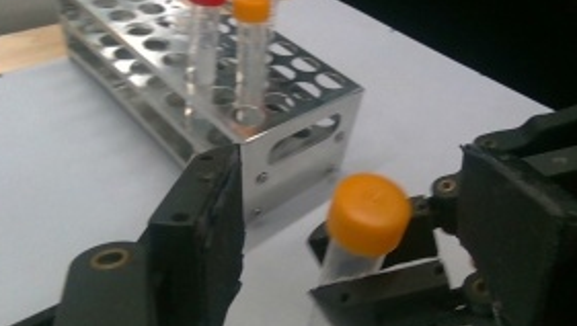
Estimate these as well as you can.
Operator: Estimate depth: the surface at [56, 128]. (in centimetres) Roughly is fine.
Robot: 33
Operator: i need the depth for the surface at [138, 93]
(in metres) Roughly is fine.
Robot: 0.34
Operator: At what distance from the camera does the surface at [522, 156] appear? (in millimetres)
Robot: 145
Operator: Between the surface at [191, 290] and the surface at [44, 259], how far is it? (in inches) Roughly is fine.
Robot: 8
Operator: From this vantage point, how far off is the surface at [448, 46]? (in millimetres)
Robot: 1119
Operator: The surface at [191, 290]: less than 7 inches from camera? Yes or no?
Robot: Yes.
